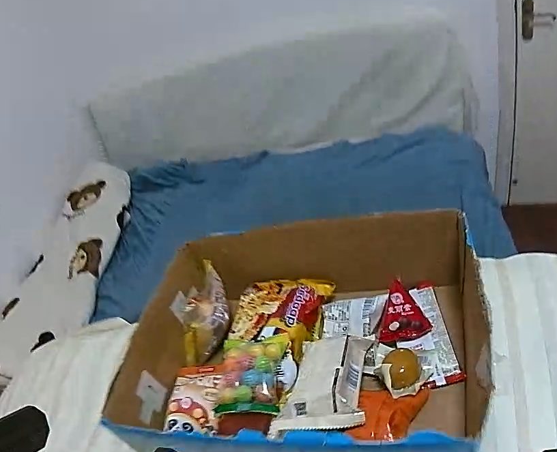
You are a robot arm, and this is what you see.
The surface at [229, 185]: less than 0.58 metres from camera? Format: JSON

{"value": false}

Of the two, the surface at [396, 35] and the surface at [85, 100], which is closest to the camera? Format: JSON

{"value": "surface at [396, 35]"}

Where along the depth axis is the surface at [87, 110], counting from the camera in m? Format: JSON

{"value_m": 1.58}

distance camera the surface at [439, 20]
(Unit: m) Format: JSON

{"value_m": 1.17}

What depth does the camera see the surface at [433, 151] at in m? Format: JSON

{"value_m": 1.26}

